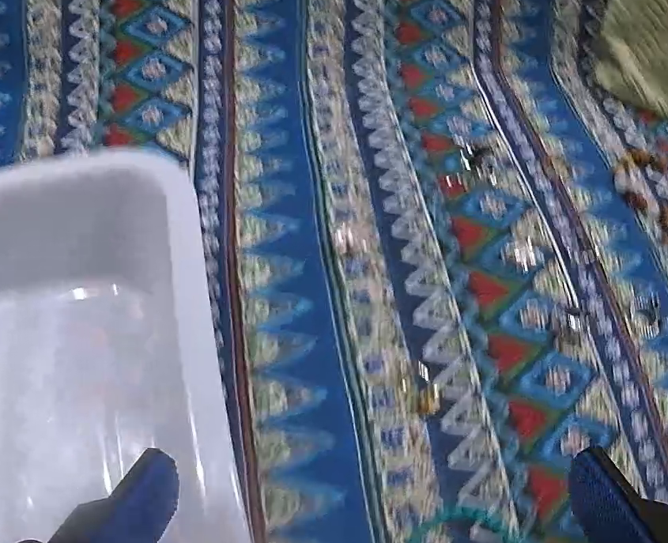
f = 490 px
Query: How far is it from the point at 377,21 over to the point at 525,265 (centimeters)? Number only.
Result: 21.0
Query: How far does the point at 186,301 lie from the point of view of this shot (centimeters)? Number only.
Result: 17.1
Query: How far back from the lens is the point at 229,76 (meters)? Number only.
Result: 0.316
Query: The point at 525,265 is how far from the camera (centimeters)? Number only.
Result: 25.8
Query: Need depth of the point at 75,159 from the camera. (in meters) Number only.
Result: 0.204
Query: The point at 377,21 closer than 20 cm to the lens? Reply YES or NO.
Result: NO
